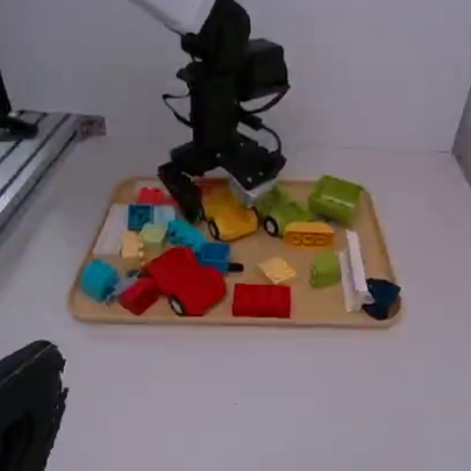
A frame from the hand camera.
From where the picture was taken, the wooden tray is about 49.6 cm away.
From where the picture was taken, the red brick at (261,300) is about 50.4 cm away.
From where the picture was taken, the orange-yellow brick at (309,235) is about 58.9 cm away.
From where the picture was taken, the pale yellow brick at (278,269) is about 54.6 cm away.
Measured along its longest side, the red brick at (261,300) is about 6.4 cm.
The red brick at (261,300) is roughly 3.7 cm across.
